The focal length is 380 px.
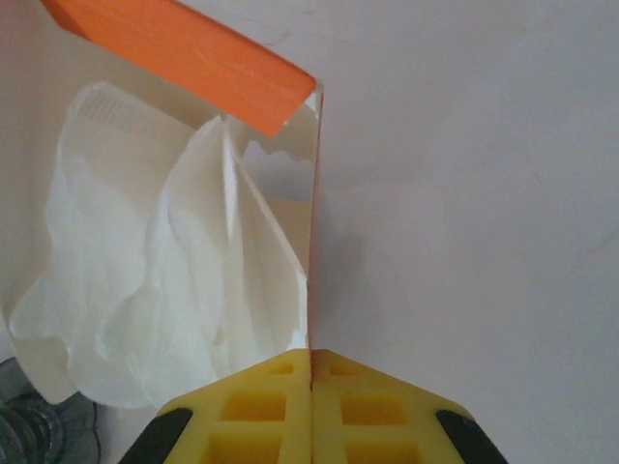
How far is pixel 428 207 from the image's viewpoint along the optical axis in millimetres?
230

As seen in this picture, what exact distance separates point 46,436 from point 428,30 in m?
0.339

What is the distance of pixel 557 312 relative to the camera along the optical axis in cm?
22.1

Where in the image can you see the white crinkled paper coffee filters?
[164,271]

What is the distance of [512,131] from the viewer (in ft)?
0.749

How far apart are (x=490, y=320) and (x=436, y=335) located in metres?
0.033

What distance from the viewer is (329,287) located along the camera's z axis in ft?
0.761

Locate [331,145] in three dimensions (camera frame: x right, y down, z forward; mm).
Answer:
(15, -54, 236)

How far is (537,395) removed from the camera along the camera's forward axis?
219 mm

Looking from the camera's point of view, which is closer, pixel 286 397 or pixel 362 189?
pixel 286 397

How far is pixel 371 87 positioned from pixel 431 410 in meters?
0.212

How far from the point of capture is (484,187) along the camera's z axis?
0.228 meters

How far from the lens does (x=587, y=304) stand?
22.0 centimetres

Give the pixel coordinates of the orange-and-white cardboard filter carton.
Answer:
(184, 53)

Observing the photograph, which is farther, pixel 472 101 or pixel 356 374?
pixel 472 101

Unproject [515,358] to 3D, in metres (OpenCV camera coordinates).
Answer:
(0.122, 0.074, 0.221)

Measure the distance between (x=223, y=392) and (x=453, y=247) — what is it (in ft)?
0.623

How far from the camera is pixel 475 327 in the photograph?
224 millimetres
